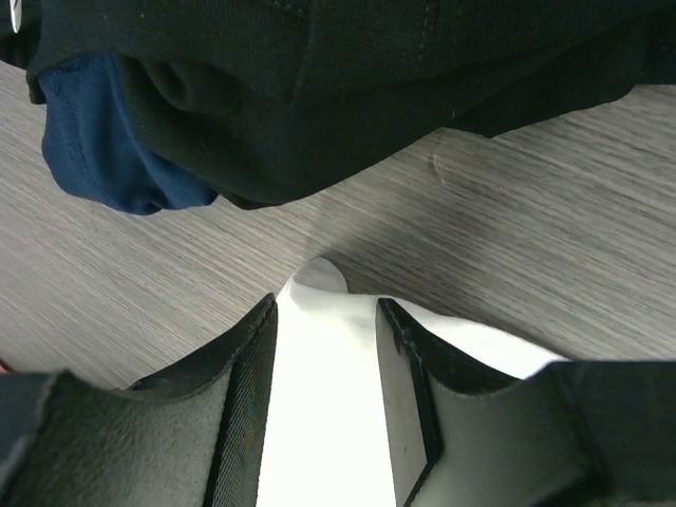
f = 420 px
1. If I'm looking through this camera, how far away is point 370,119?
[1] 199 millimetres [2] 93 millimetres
2
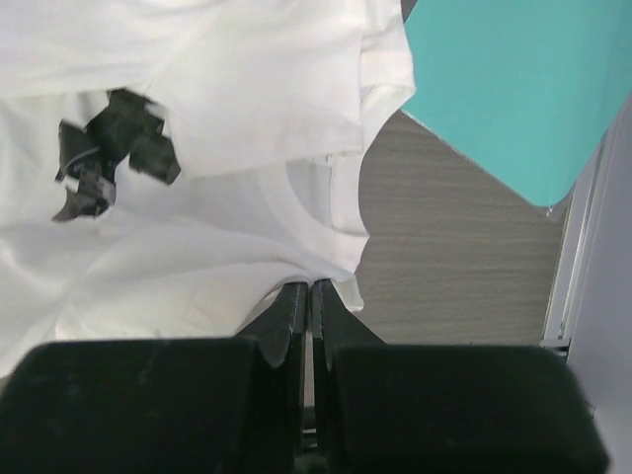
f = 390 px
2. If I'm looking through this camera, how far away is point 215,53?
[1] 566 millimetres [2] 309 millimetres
2
